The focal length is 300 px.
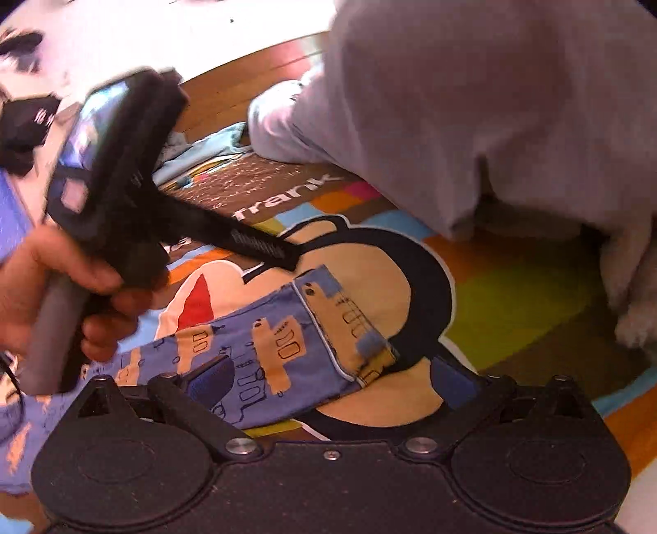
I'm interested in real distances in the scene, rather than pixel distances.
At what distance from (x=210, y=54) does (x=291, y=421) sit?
6.908 feet

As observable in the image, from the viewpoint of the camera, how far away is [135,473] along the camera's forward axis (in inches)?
1.56

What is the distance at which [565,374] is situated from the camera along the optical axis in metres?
0.14

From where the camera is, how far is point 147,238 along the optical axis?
135mm

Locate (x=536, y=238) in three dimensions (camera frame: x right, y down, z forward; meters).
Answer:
(0.187, -0.042, 0.235)

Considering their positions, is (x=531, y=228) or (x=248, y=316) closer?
(x=531, y=228)

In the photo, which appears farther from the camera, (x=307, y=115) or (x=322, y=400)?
(x=307, y=115)

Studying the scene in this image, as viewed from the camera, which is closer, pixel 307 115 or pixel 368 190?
pixel 368 190

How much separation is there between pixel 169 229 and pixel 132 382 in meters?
0.20

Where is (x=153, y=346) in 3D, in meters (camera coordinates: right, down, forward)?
(-0.195, 0.068, 0.287)

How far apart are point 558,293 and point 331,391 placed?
0.18 meters

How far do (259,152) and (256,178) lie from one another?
347 mm

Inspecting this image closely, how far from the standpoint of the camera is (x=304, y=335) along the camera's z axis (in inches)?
9.09

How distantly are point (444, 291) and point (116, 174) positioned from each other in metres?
0.23

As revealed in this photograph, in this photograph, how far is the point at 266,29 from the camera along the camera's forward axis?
141.4 centimetres

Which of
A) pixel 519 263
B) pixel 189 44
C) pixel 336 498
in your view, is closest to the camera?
pixel 336 498

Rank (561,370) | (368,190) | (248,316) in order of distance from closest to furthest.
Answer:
(561,370) < (248,316) < (368,190)

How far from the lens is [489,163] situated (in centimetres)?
15.2

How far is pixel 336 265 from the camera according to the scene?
1.034ft

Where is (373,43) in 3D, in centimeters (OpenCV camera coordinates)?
(2.6, -15.4, 15.2)

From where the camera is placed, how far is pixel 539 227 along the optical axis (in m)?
0.22

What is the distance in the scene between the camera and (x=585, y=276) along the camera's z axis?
0.18m

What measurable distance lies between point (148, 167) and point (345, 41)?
0.523 feet
